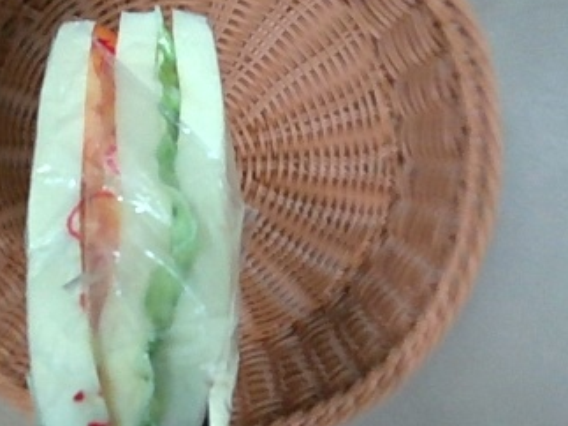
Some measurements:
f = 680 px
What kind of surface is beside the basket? A plain grey surface
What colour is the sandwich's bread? The bread is white with a slight greenish tint.
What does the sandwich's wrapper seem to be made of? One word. Plastic
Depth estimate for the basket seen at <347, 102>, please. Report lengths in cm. 33.2
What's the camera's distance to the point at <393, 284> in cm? 33.7
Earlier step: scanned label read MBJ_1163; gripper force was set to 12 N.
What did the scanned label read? MBJ_1163
